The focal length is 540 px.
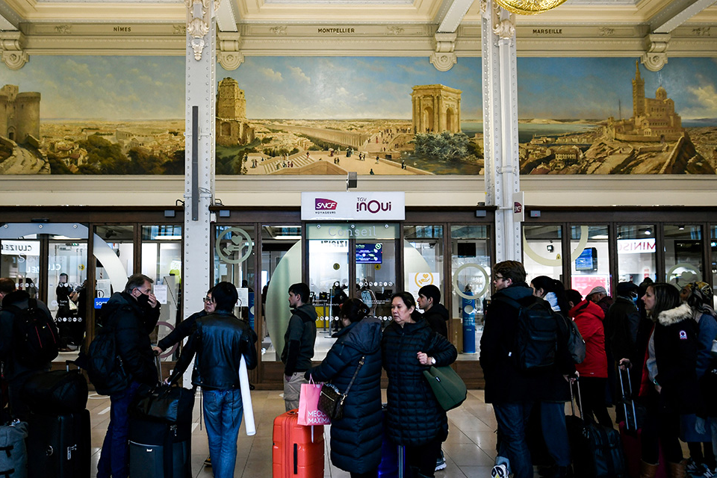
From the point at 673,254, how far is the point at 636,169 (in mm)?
3663

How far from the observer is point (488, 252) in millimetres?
9379

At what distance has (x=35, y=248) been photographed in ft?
30.0

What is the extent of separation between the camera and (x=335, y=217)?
895 cm

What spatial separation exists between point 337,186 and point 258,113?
8.04ft

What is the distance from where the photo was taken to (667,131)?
13.0 meters

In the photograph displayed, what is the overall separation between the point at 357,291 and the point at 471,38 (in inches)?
278

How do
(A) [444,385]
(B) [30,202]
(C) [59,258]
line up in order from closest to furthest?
1. (A) [444,385]
2. (C) [59,258]
3. (B) [30,202]

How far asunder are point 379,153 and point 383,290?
13.9ft

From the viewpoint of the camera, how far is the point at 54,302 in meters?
9.27

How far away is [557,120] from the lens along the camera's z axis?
12.9 meters

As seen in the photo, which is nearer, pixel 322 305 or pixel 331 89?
pixel 322 305

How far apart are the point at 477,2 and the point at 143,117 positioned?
7852 mm

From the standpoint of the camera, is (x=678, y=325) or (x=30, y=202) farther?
(x=30, y=202)

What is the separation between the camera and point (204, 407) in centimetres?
443

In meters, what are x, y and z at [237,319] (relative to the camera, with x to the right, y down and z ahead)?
(-1.04, 0.69, 4.65)

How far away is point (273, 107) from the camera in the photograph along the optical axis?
493 inches

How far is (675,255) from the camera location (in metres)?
9.90

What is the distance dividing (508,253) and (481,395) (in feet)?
7.70

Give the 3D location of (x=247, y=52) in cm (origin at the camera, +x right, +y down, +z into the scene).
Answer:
(-255, -428, 1252)

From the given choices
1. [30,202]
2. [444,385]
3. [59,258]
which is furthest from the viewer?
[30,202]

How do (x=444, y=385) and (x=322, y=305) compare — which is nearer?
(x=444, y=385)

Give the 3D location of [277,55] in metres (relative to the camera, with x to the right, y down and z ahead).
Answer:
(-1.87, -4.22, 12.59)
